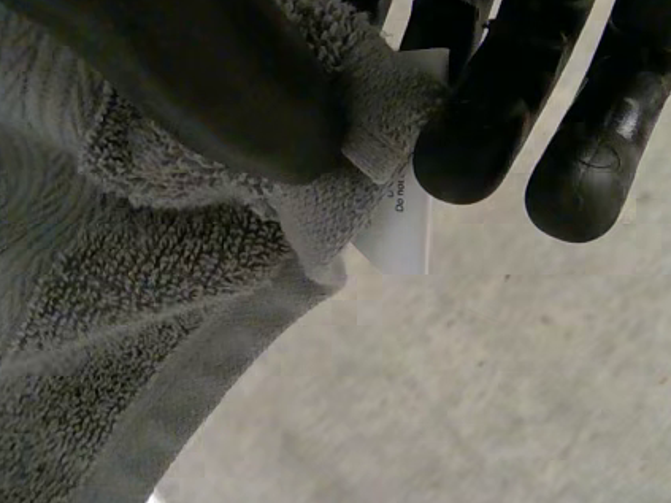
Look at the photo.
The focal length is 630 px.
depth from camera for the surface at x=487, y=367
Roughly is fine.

Approx. 25 inches

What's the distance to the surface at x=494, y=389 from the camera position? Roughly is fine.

Approx. 24 inches

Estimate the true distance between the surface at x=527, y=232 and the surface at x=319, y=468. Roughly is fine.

Approx. 13 inches

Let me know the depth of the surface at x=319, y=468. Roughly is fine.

Approx. 26 inches

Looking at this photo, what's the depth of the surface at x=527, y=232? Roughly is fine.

Approx. 24 inches

